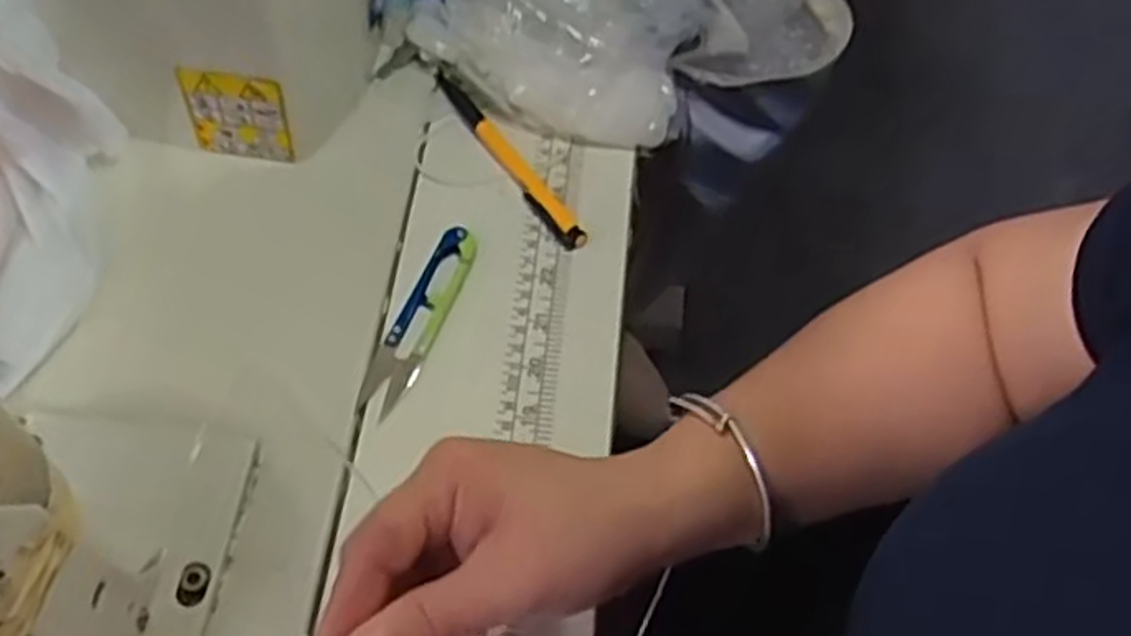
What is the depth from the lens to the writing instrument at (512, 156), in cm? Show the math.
Edges: (439, 70), (582, 246)
Physical size parallel to the image plane: about 12.0 cm
Apparent size = sqrt((582 - 439)^2 + (246 - 70)^2) = 227 px
Focal length: about 990 px
Depth = focal length * physical size / apparent size = 990 * 12.0 / 227 = 52.3 cm
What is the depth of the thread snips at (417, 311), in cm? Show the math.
Edges: (458, 226), (364, 406)
Physical size parallel to the image plane: about 9.7 cm
Apparent size = sqrt((458 - 364)^2 + (406 - 226)^2) = 203 px
Depth = focal length * physical size / apparent size = 990 * 9.7 / 203 = 47.3 cm
